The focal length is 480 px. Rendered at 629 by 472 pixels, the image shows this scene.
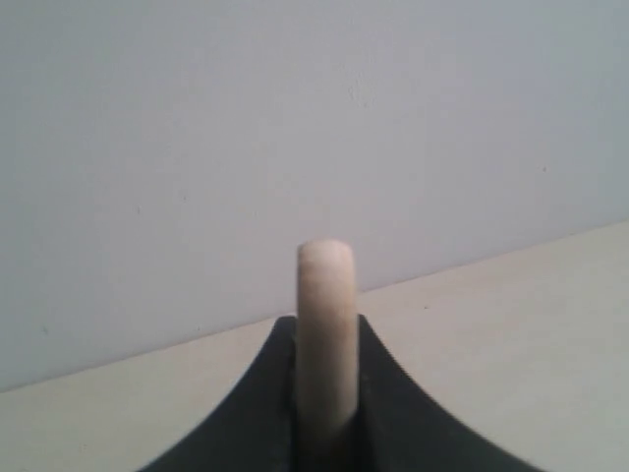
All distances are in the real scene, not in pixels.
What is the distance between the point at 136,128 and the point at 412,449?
0.327 m

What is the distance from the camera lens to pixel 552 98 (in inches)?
17.10

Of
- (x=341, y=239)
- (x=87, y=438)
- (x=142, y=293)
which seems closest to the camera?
(x=87, y=438)

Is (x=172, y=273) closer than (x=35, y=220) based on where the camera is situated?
No

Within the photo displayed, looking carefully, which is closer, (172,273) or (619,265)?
(172,273)

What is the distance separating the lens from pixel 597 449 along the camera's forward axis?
0.887ft

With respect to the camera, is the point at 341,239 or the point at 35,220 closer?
the point at 35,220

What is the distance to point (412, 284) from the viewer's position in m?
0.452

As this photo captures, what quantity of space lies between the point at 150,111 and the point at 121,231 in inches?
3.70

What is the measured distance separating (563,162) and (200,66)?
346mm

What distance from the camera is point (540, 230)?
490 millimetres

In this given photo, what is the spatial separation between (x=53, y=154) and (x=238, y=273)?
6.46 inches

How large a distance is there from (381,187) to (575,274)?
0.628 ft

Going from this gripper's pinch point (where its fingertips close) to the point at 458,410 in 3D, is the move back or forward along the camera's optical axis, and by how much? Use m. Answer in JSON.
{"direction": "forward", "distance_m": 0.189}

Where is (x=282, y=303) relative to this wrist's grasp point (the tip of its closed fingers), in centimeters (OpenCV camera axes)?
(-2.8, 4.4, 31.1)

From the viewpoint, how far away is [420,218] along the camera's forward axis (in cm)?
44.2

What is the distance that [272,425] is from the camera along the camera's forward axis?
7.7 centimetres

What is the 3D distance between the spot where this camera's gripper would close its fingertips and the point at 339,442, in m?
0.037

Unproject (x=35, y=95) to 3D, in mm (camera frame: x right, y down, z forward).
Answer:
(-183, -80, 324)

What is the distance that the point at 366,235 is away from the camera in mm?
432

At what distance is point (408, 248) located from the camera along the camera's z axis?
45.0 cm

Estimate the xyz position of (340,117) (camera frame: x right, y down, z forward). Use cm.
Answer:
(2.2, -7.9, 38.7)

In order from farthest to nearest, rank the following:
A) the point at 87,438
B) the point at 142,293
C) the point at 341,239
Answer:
1. the point at 341,239
2. the point at 142,293
3. the point at 87,438

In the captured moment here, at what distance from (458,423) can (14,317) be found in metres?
0.385

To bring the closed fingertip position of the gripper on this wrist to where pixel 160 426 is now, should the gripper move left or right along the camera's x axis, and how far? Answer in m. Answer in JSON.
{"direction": "left", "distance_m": 0.104}

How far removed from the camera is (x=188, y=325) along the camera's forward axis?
1.353 ft

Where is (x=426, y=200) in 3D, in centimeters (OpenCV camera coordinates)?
(10.2, -1.5, 43.7)
